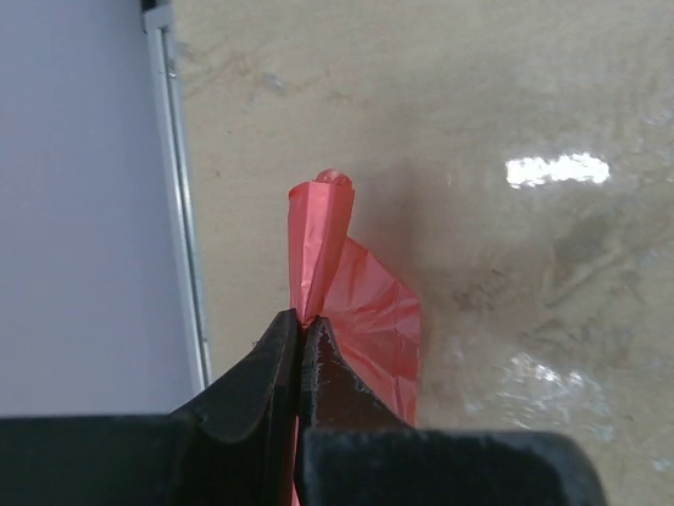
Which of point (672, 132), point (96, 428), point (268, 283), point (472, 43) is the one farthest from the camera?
point (268, 283)

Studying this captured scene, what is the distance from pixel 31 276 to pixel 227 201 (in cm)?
10.8

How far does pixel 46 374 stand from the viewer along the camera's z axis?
243 millimetres

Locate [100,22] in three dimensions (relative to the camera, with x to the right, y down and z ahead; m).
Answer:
(-0.131, -0.127, 0.256)

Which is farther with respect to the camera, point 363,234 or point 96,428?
point 363,234

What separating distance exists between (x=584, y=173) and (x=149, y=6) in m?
0.241

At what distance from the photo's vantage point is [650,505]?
146 millimetres

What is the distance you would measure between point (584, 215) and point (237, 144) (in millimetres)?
144

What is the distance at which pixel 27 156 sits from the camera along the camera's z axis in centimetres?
23.0

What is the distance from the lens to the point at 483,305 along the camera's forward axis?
0.534 feet

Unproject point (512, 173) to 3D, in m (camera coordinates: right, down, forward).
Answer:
(0.055, -0.025, 0.149)

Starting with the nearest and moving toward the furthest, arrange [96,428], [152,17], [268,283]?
[96,428], [268,283], [152,17]

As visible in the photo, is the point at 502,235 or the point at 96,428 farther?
the point at 502,235

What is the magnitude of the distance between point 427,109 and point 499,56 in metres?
0.027

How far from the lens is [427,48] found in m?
0.157

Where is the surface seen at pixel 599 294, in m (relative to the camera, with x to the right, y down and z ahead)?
(0.078, 0.012, 0.142)

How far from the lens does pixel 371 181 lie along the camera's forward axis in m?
0.178

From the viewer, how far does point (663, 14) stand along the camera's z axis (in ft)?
0.396

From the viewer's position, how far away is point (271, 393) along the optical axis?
8.5cm

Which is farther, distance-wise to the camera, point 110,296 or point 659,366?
point 110,296

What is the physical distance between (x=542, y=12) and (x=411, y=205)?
0.071m

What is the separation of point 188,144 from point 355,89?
0.327 feet

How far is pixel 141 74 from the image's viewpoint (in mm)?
275
